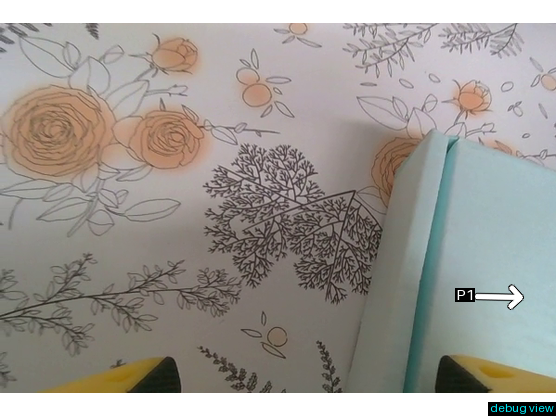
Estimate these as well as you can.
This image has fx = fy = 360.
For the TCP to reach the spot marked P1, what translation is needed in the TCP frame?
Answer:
Right by 6.4 cm, then up by 1.0 cm, then forward by 2.0 cm
